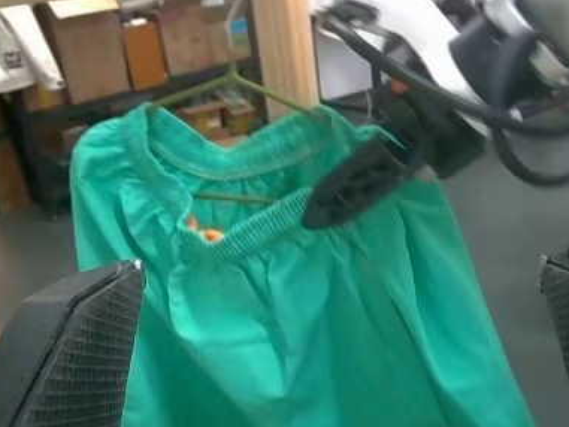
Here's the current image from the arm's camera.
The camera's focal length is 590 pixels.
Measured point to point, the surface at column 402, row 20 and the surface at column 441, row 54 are 1.0 inches apart.
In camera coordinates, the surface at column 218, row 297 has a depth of 14.4 inches.
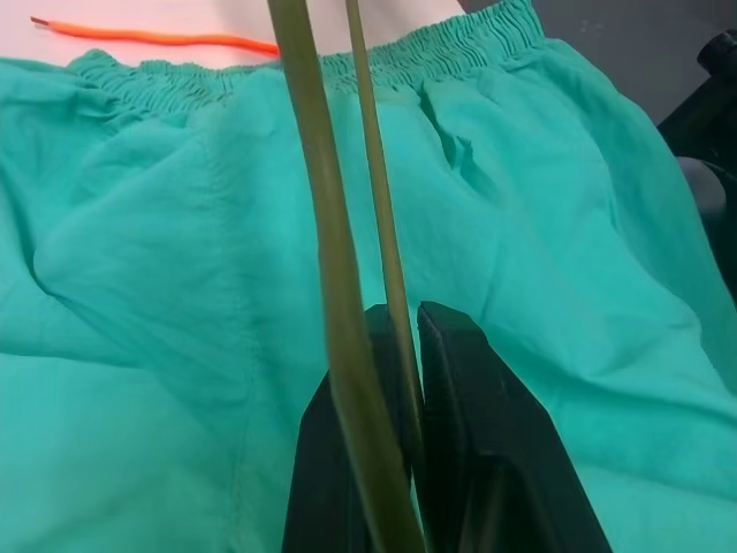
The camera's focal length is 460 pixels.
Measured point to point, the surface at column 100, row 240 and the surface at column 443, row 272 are 4.6 inches apart.
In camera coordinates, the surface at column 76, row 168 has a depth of 7.2 inches.
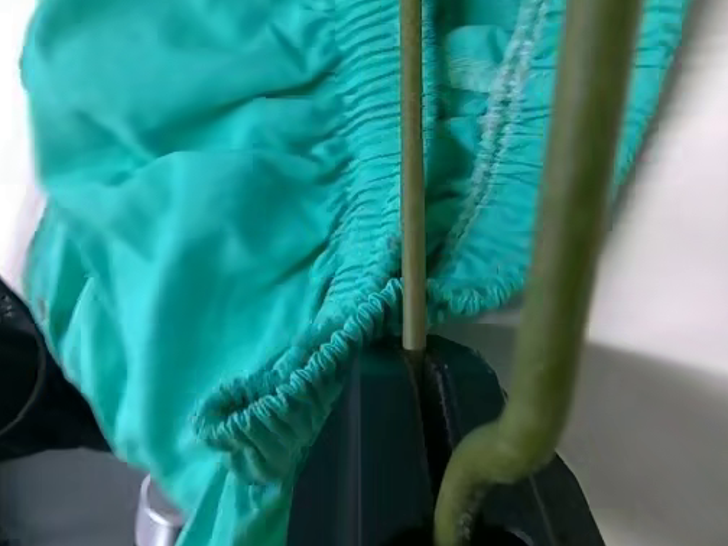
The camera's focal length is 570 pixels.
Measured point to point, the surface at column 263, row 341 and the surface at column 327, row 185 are 1.4 inches apart.
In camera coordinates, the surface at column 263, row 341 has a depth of 4.6 inches.
